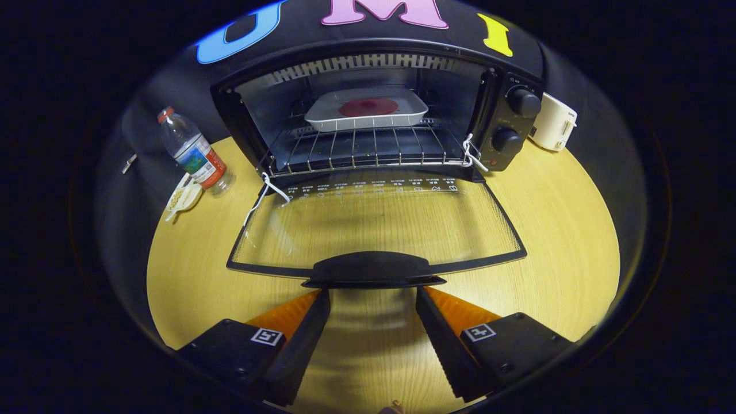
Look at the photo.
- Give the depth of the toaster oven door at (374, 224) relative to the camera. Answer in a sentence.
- From the lens, the toaster oven door at (374, 224) is about 18.7 centimetres away.
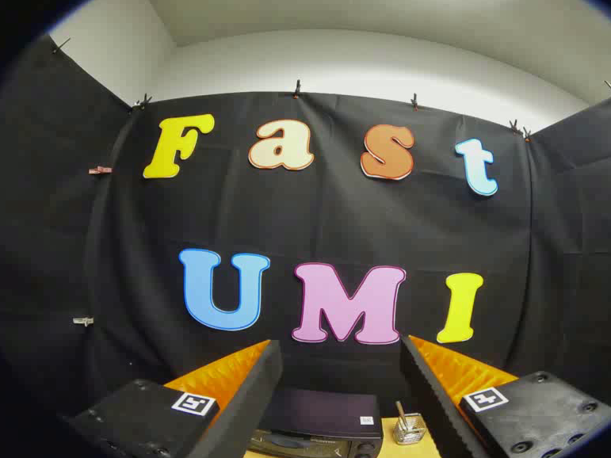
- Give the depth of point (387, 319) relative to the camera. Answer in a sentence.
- From the lens, point (387, 319) is about 72.5 centimetres away.
